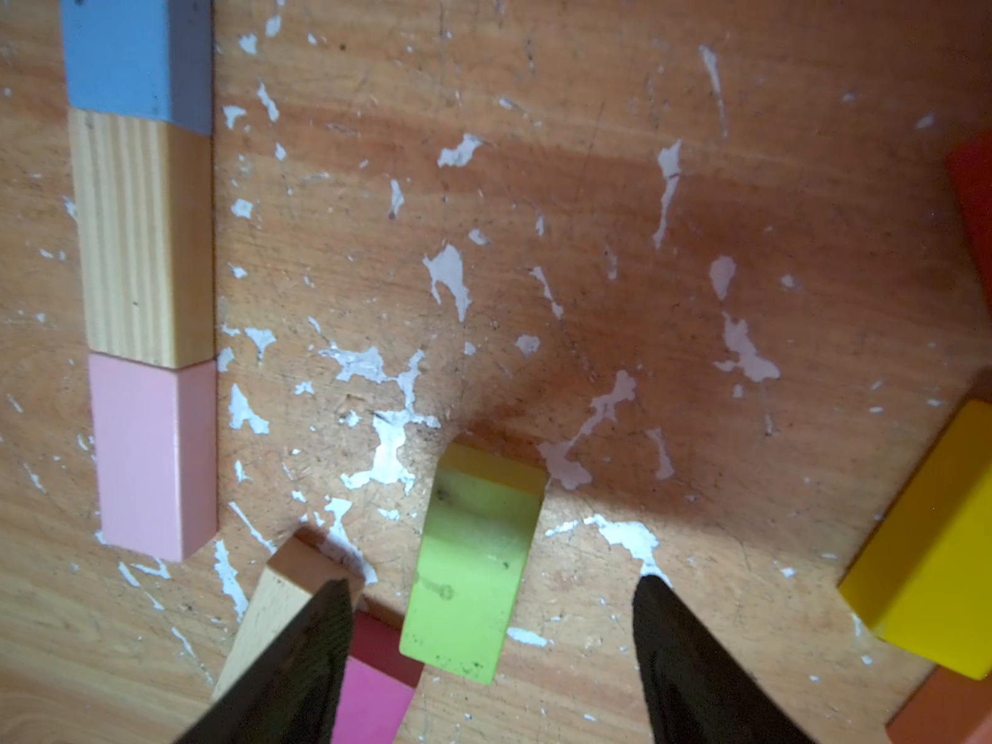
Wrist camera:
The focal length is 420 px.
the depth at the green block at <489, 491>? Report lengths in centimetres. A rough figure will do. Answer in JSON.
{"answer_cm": 11}
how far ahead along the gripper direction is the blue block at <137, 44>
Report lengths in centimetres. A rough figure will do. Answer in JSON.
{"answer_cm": 6}
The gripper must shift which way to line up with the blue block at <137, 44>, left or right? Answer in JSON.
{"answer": "left"}
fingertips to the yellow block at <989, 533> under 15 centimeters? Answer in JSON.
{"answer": true}
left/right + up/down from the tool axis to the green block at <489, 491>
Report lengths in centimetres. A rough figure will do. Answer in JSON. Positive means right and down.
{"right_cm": 0, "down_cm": -1}
